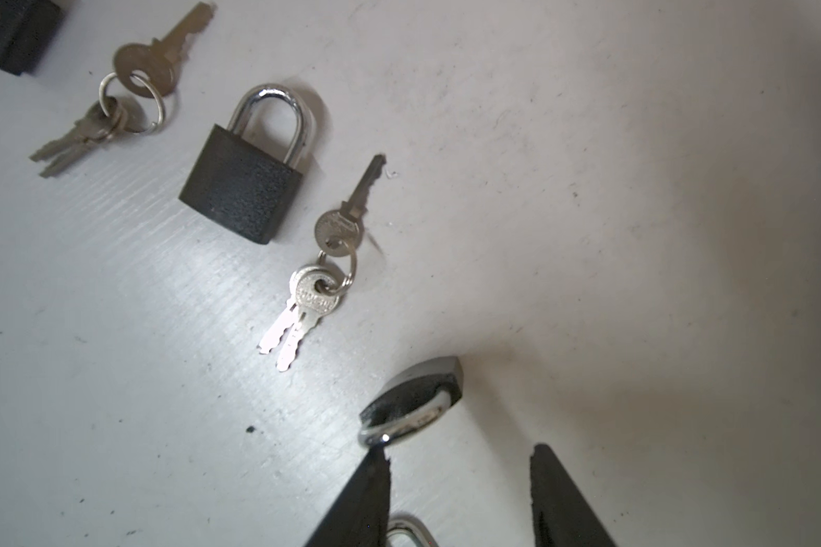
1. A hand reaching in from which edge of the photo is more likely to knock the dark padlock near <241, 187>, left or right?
Left.
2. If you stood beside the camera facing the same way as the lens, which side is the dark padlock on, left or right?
Left.
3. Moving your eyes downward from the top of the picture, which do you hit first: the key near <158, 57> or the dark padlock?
The key.
